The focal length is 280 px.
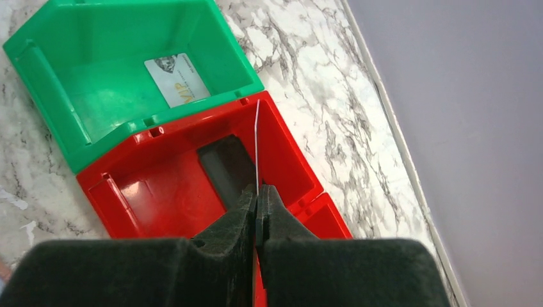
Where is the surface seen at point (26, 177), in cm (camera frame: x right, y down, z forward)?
(-20.2, 1.8, 22.4)

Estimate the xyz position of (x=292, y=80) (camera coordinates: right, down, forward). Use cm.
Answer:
(2.9, -11.7, 43.0)

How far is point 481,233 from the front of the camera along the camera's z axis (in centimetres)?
45.9

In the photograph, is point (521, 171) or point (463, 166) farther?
point (463, 166)

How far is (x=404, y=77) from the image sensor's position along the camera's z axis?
21.44 inches

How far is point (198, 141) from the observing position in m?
0.289

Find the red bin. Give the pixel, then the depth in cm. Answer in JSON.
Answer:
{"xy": [160, 198], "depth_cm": 27.1}

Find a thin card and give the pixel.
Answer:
[257, 144]

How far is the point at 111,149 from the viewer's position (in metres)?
0.206

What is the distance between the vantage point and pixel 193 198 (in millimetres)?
288

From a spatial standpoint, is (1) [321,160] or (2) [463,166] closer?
(1) [321,160]

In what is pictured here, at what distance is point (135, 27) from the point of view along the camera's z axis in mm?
264

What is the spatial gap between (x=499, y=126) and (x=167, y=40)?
1.605 ft

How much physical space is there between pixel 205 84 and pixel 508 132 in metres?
0.449

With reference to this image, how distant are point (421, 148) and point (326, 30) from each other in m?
0.290

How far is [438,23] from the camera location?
48.4 cm

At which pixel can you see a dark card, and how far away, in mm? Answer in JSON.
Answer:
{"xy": [224, 166], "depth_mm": 315}

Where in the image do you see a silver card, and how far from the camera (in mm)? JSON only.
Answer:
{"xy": [176, 80], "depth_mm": 321}

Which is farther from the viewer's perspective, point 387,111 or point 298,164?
point 387,111

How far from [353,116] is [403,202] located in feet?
0.556

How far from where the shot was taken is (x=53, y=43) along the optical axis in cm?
23.1
